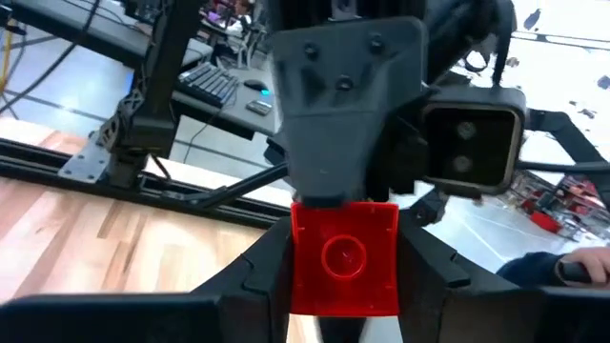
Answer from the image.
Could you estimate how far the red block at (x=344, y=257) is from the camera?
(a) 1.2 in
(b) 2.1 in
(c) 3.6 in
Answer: (c)
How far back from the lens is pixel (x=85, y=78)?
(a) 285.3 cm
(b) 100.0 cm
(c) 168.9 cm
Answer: (a)
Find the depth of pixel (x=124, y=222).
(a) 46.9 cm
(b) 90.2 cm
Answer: (a)
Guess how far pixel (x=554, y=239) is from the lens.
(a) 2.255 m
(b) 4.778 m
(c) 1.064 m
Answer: (b)
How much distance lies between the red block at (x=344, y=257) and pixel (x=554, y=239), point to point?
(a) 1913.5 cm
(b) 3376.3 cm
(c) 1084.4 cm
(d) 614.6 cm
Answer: (d)
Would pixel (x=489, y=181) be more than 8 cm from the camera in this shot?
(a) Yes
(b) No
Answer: (a)
